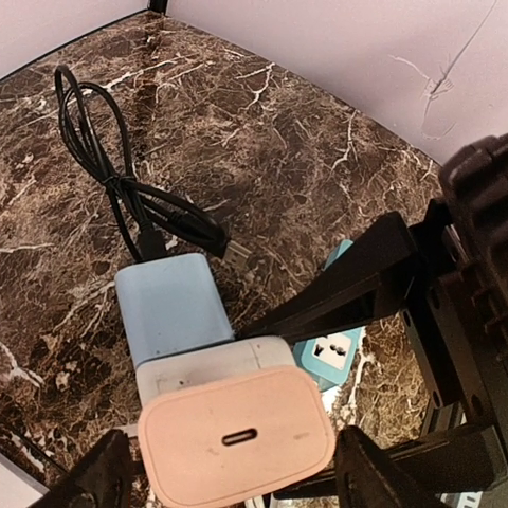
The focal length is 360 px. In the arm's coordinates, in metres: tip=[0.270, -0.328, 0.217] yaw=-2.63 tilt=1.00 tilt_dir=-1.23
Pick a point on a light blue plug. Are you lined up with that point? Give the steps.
Light blue plug: pixel (326, 357)
Where the gripper would land, going straight down: (237, 448)
Gap right in the image: about 0.130 m
Gap up in the image: about 0.082 m
Image right, in the arm's axes = (cos(yaw), sin(yaw)) = (cos(-2.63), sin(-2.63)) = (-0.872, -0.490)
Image up, in the arm's axes = (-sin(yaw), cos(yaw)) = (0.490, -0.872)
Move = gap right * image right + gap up * image up = 0.130 * (-0.872, -0.490) + 0.082 * (0.490, -0.872) = (-0.073, -0.135) m
Goal = tip + move = (0.270, -0.328) + (-0.073, -0.135) = (0.197, -0.463) m
Distance to move = sqrt((-0.073)^2 + (-0.135)^2) = 0.153 m
Lined up (within 0.02 m)? 0.153 >= 0.02, so no
